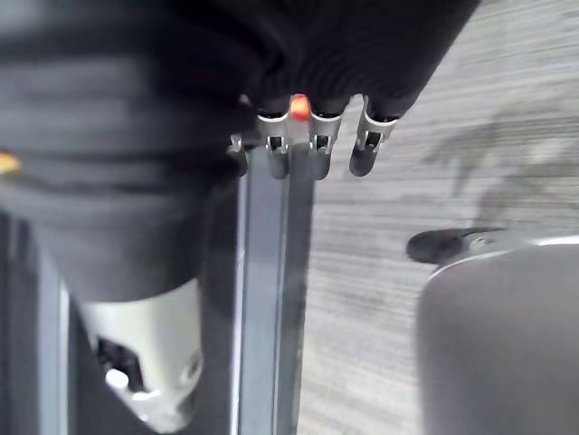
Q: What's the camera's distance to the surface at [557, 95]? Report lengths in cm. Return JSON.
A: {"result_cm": 47.2}
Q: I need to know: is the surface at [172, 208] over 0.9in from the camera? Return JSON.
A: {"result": true}
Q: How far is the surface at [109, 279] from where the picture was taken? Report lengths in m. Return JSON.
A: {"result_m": 0.061}
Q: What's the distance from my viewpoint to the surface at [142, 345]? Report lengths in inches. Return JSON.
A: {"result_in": 2.8}
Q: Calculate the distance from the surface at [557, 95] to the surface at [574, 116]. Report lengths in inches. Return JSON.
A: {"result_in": 1.8}
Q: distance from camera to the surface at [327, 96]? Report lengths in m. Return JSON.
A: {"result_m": 0.074}
